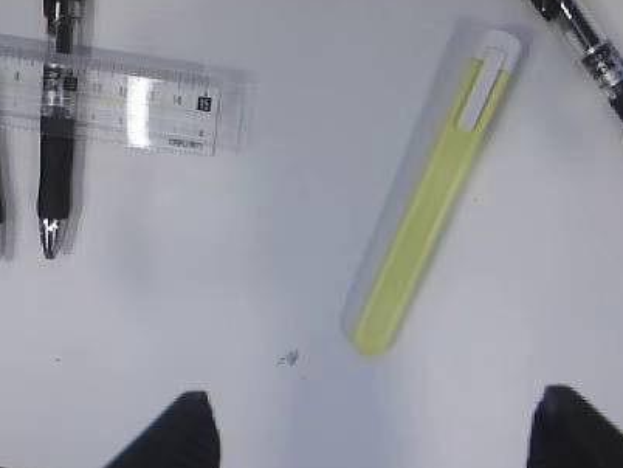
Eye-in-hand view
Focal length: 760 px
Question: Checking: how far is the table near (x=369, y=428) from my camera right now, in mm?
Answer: 298 mm

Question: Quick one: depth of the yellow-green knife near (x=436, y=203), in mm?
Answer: 277 mm

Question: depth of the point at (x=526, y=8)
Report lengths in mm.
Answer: 272 mm

